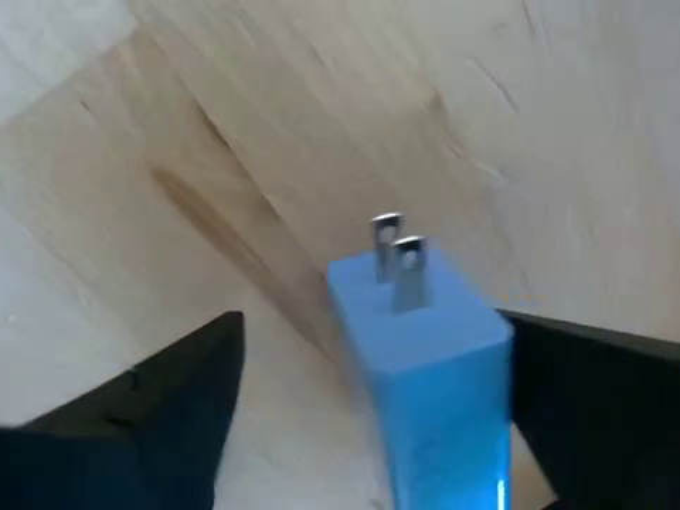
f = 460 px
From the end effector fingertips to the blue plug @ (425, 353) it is 0.031 meters.
